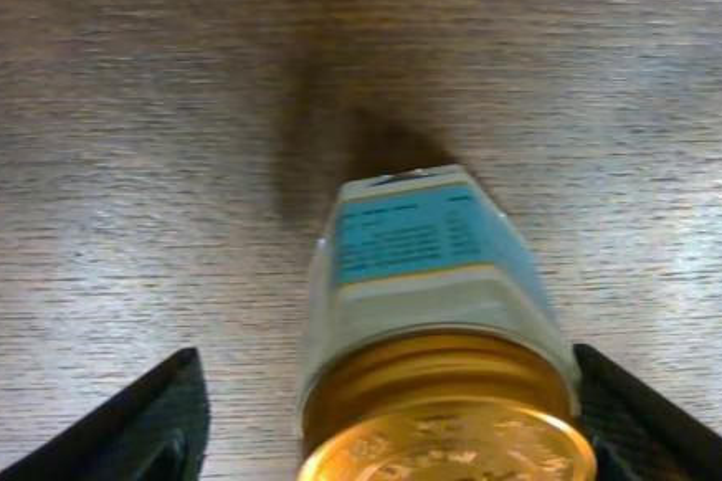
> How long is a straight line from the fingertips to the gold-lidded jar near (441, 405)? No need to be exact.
My estimate: 4 centimeters.
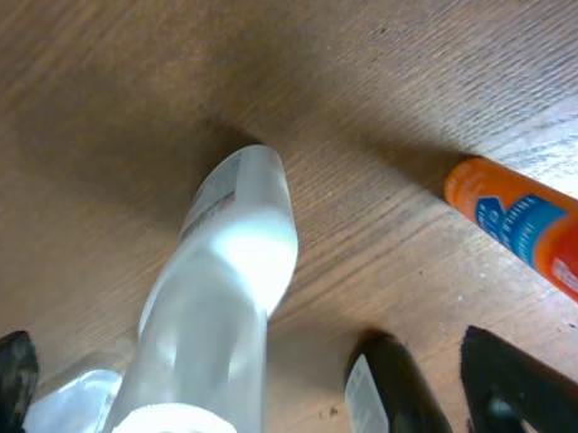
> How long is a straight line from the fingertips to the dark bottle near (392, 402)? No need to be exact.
My estimate: 13 centimeters.
